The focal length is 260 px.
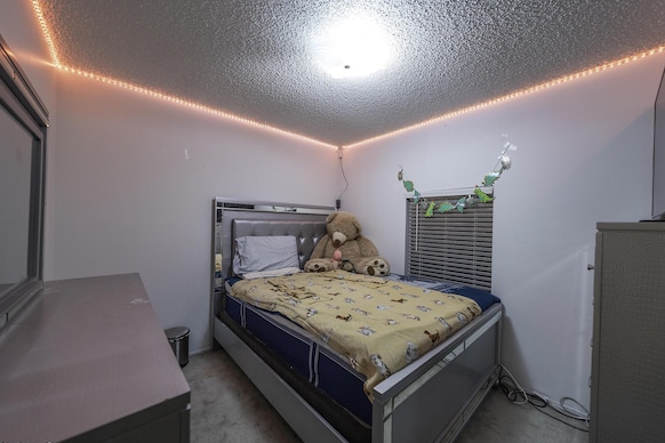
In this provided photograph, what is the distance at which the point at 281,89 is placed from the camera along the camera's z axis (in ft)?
6.83

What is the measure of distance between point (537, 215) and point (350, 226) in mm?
1748

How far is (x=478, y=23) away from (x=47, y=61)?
2.60 meters

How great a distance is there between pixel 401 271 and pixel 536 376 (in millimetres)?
1351

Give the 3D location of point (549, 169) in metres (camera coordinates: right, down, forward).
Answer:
(1.61, -0.38, 1.85)

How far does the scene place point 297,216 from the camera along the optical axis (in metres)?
3.10

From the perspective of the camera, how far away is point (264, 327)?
1.75m

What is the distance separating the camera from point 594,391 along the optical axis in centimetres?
100

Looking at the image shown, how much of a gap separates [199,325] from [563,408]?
2995 millimetres

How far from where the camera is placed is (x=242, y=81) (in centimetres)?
198

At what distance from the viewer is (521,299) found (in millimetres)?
1940

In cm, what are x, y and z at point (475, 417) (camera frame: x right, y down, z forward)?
(97, 132, 165)

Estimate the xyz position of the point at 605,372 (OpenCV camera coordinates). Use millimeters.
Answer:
(1095, 609, 971)

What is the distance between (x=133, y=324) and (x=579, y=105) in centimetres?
277

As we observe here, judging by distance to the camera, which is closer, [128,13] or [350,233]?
[128,13]

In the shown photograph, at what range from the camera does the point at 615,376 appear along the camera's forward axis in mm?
946

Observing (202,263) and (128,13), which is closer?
(128,13)

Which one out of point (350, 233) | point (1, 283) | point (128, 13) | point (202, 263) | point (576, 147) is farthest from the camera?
point (350, 233)

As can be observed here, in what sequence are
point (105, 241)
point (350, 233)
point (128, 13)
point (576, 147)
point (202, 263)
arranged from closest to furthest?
point (128, 13), point (576, 147), point (105, 241), point (202, 263), point (350, 233)

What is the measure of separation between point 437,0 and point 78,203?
8.75 feet

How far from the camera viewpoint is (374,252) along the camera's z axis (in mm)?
2932

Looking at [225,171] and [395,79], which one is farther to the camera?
[225,171]

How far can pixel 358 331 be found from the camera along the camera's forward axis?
1.23 meters
